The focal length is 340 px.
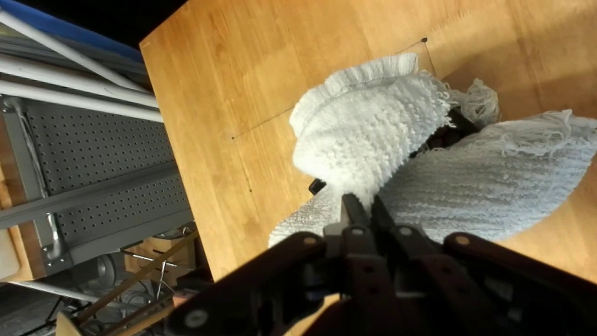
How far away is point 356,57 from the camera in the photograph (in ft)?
1.357

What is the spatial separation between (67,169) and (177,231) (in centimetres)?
92.0

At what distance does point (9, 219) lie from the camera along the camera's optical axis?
80.7 cm

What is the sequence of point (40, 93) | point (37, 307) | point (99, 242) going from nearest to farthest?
point (40, 93) < point (99, 242) < point (37, 307)

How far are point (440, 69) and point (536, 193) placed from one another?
0.218 meters

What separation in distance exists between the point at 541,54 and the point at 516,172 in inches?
7.99

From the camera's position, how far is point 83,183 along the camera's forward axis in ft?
3.318

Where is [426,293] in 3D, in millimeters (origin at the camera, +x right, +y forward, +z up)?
(35, 96, -35)

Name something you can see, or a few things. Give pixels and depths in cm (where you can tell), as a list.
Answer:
- towel [364, 130]: 18.1 cm
- dark basket [450, 133]

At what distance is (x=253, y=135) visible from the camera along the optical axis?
51.5 cm

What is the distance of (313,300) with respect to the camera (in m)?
0.123

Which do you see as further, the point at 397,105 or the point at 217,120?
the point at 217,120

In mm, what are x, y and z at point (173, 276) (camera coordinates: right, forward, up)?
(-657, 1781, -557)

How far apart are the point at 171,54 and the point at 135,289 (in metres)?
1.677

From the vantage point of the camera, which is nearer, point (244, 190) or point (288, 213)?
point (288, 213)

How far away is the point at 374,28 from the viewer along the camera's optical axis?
1.303 feet

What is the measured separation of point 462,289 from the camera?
8.9 centimetres

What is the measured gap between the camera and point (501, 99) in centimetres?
34.2
